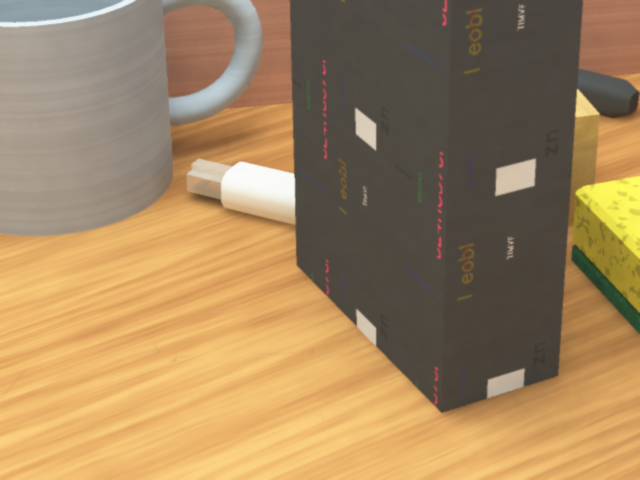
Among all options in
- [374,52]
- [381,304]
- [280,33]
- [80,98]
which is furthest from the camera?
[280,33]

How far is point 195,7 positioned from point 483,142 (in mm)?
218

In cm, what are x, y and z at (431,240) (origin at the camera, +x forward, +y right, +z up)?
(45.2, 3.0, 0.0)

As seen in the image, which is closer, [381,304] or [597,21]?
[381,304]

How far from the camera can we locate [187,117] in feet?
1.973

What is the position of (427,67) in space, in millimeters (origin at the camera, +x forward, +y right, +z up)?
(430, 27, 44)

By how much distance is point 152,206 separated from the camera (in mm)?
581

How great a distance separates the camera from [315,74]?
0.494m

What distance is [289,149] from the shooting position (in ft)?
2.024

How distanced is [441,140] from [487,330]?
0.062 meters

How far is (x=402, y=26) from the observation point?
1.435 feet

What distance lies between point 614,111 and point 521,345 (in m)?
0.182

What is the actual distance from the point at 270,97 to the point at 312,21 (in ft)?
0.533

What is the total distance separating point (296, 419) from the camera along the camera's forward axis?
1.547ft

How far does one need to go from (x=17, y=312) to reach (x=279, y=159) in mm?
129

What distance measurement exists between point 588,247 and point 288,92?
0.165 metres

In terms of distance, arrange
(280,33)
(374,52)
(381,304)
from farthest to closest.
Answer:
(280,33), (381,304), (374,52)

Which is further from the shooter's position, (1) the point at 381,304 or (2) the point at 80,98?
(2) the point at 80,98

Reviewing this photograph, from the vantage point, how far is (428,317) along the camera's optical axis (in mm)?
465

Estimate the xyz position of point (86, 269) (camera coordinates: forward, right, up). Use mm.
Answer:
(544, -75, -9)

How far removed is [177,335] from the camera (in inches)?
20.07

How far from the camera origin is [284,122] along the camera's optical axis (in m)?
0.637
